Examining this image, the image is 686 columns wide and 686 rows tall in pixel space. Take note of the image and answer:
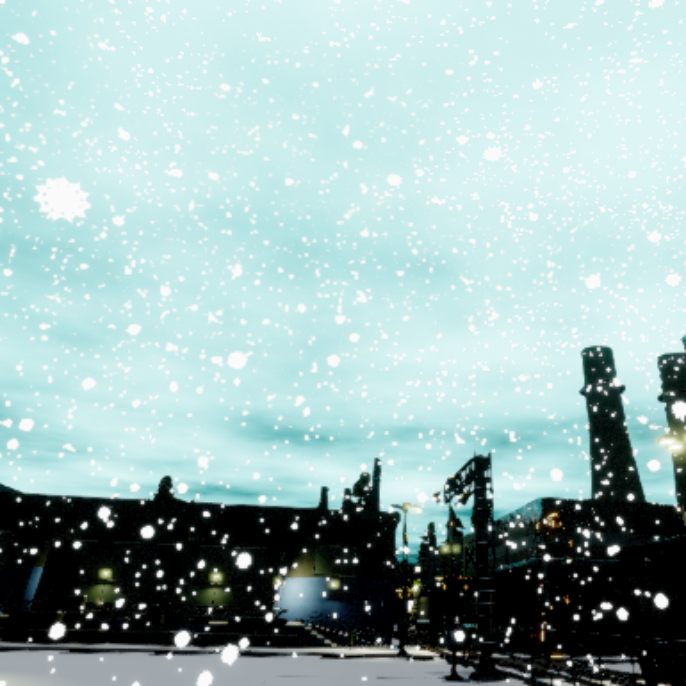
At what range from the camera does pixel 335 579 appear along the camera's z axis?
5551 centimetres

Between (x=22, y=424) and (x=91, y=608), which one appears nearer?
(x=22, y=424)

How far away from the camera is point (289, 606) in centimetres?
5469

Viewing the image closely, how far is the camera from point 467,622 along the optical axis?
51614 millimetres

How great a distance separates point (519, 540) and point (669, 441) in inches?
1190

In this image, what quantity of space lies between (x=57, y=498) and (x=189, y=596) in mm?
17661

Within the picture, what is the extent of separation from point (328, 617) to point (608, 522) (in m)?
25.8

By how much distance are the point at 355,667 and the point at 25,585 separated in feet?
114

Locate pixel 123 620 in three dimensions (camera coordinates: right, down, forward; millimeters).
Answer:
(-14721, 18969, 45092)

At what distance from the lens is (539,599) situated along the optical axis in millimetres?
47422

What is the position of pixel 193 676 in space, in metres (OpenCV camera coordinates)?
(-6.15, 14.26, 28.02)

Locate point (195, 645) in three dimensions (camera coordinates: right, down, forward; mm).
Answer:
(-9344, 19871, 42746)

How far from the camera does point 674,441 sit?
26.0 meters

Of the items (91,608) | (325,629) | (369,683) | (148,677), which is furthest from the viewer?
(325,629)

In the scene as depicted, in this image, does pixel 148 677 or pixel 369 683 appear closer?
pixel 369 683

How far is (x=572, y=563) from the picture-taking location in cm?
4209

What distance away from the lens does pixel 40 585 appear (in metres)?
47.3

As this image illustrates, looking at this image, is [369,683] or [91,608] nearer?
[369,683]

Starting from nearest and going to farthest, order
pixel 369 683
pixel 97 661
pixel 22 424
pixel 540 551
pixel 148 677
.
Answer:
1. pixel 22 424
2. pixel 369 683
3. pixel 148 677
4. pixel 97 661
5. pixel 540 551

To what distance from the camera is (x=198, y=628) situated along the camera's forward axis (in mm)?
44928

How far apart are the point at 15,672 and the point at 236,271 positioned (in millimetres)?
28108

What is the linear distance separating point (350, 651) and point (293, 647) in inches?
162

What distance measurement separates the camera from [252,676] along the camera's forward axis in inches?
1118
